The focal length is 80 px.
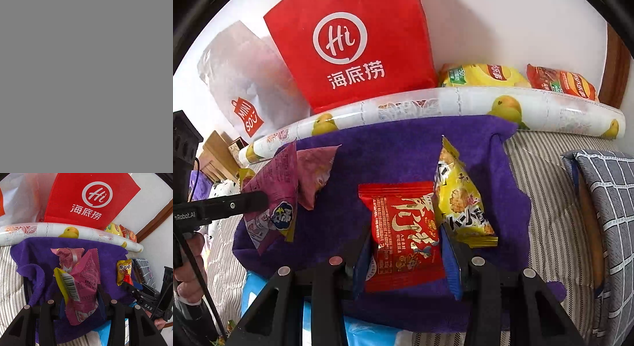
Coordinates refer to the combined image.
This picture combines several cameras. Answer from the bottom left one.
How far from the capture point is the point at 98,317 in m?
0.140

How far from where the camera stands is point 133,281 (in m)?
0.215

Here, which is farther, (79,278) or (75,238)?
(75,238)

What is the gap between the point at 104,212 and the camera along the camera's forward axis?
0.223 metres

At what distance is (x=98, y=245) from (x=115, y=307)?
0.212 metres

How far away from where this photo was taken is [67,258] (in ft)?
0.491

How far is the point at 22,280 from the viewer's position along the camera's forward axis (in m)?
0.126

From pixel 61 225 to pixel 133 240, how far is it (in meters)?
0.491

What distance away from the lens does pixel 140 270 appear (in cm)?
33.2

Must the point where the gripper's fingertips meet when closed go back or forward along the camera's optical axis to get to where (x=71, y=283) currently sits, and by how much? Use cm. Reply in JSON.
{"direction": "back", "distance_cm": 3.8}

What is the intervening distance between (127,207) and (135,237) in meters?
0.239

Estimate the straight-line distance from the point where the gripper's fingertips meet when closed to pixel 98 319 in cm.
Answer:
8.5

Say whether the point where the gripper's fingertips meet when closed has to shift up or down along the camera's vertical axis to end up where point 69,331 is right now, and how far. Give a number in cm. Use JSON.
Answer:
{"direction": "down", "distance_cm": 8.4}

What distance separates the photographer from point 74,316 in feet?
0.328

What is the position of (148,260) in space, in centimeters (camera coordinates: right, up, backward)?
(52.9, 0.2, -54.8)

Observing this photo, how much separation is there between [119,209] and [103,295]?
10.49 inches

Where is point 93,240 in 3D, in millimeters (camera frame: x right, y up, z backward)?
(21, 56, -239)

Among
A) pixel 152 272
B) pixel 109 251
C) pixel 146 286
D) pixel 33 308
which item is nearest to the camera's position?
pixel 33 308

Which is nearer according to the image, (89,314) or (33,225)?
(89,314)

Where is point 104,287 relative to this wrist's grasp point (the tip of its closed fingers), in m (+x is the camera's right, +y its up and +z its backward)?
(0.056, -0.031, -0.082)

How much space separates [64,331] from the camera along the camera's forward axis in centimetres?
10.0

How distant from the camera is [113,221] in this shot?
422 millimetres

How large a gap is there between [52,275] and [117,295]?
7.68 inches

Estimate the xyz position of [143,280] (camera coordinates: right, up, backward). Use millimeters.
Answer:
(279, -95, -319)

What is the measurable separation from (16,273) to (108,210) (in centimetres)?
30.2

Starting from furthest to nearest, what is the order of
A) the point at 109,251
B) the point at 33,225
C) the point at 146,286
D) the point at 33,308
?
the point at 109,251
the point at 146,286
the point at 33,225
the point at 33,308

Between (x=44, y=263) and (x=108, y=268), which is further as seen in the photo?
(x=108, y=268)
